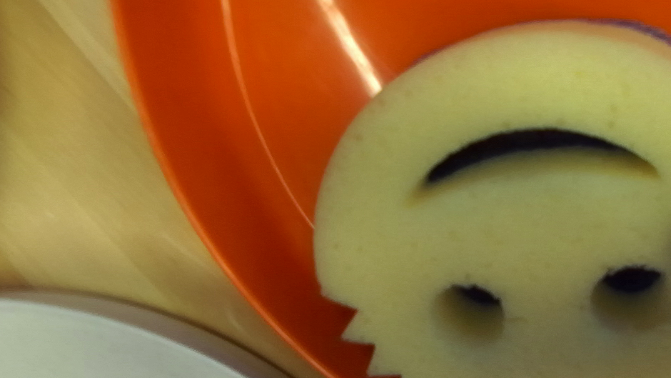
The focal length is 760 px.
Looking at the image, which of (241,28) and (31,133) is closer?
(241,28)

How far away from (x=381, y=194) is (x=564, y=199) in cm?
3.7

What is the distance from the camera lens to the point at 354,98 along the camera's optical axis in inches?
7.83

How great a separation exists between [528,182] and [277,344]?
119 mm

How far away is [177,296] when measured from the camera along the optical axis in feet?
0.80

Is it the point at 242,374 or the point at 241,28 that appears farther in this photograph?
the point at 242,374

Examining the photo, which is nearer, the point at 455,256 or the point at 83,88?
the point at 455,256

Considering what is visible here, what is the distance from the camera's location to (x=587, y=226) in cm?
14.9

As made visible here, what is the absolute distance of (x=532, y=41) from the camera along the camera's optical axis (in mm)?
138

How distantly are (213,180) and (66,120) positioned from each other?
2.18 inches

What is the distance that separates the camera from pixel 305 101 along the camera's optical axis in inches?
7.93

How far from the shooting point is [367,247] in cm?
16.4

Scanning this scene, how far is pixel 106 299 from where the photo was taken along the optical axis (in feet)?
0.80

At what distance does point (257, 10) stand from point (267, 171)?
4.1cm

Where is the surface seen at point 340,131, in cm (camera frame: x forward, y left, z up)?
(20.2, -0.2, 1.5)

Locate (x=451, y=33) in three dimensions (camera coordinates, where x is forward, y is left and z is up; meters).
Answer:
(0.187, -0.029, 0.038)

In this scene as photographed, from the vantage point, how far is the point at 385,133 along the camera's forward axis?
151 mm
